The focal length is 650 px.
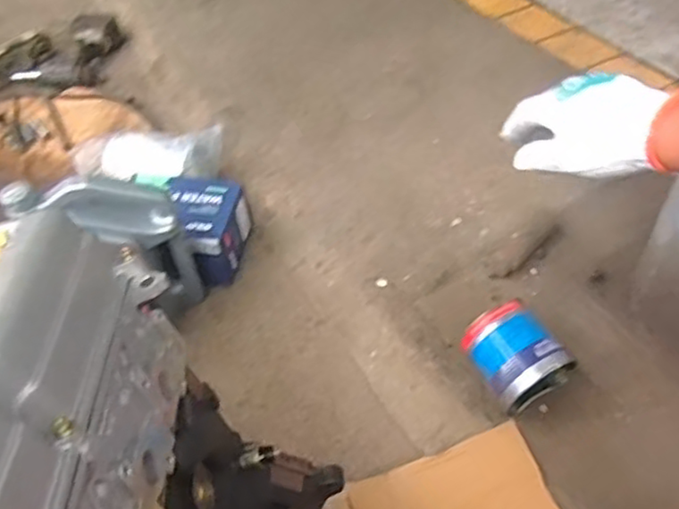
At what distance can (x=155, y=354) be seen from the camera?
1.788 ft

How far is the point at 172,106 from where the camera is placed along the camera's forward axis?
151.1 cm

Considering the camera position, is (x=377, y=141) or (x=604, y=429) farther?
(x=377, y=141)

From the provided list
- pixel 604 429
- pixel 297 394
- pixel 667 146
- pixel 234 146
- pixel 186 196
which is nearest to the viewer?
pixel 667 146

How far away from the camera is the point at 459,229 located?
1.175 metres

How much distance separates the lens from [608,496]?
2.769 feet

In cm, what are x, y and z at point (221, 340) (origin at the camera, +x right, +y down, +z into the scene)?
(-19.8, 14.4, 108.6)

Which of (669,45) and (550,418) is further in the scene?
(669,45)

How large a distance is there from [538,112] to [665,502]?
22.66 inches

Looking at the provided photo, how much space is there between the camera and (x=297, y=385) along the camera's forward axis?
101.1 cm

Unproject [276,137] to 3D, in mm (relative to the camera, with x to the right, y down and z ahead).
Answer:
(-135, -250, 1393)

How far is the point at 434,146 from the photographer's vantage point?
1.334m

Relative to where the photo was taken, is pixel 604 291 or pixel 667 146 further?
pixel 604 291

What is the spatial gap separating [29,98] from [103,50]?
0.231m

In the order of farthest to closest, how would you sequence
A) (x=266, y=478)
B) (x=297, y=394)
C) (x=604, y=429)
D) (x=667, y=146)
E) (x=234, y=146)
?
(x=234, y=146)
(x=297, y=394)
(x=604, y=429)
(x=266, y=478)
(x=667, y=146)

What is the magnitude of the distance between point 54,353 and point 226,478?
265 mm

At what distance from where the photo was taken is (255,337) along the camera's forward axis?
108.0 cm

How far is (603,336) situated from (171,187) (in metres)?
0.768

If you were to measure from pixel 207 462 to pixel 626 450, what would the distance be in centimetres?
59.0

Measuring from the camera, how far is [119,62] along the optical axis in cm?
167.2

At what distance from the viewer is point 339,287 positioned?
1.096 m

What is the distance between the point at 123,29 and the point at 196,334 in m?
1.053

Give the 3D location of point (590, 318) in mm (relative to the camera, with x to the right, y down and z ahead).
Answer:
(388, 98, 1000)
